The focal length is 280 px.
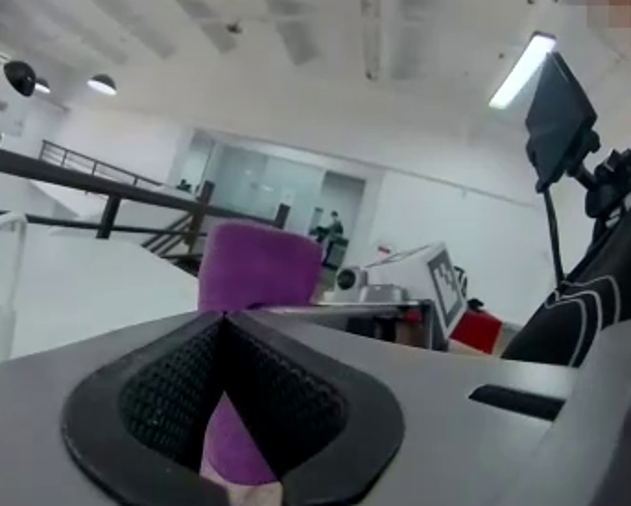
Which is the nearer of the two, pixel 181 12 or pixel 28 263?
pixel 28 263

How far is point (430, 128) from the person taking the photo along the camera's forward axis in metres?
3.943

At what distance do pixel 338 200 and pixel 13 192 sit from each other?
9130mm

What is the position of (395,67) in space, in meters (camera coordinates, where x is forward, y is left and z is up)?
(3.612, -1.333, 2.558)

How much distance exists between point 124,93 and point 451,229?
7.355 metres

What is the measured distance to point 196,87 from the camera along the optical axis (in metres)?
4.646

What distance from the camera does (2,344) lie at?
0.245 m

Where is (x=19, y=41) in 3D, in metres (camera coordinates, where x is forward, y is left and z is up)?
(2.659, 6.412, 4.509)

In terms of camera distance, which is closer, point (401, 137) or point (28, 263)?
point (28, 263)

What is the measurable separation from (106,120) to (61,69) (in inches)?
87.67

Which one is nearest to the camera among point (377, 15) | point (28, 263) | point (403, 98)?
point (28, 263)

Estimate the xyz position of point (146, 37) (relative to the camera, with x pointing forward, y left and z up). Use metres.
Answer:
(3.622, 3.051, 4.118)

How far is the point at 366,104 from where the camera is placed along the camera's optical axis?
4.114 metres

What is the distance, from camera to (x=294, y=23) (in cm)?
315.2

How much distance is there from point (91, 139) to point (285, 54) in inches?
218.20

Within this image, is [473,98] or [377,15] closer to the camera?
[377,15]

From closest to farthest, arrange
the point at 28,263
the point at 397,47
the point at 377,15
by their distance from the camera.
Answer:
the point at 28,263 < the point at 377,15 < the point at 397,47

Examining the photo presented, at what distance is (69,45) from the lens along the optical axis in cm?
348.1

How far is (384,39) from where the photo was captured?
2.869m

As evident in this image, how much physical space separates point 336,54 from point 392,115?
4.207 feet

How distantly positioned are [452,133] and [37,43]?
8688 millimetres

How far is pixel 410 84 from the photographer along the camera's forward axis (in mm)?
3909

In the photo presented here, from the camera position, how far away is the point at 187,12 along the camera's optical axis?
2919 millimetres
